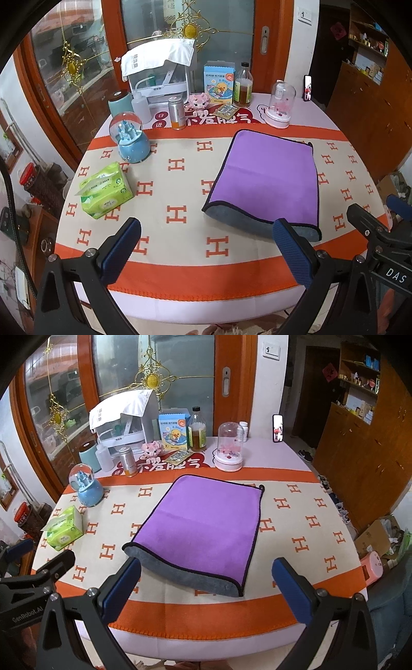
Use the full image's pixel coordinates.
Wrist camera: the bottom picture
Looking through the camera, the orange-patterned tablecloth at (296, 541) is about 0.38 m away.
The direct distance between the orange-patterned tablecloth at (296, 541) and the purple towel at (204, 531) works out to 0.26 m.
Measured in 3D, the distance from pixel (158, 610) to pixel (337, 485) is 2.24 m.
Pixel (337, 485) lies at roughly 1.49 m from the camera.
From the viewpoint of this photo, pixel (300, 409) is 2.13 m away.
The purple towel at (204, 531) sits 0.40 m from the camera.
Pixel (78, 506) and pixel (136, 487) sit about 0.26 m from each other.
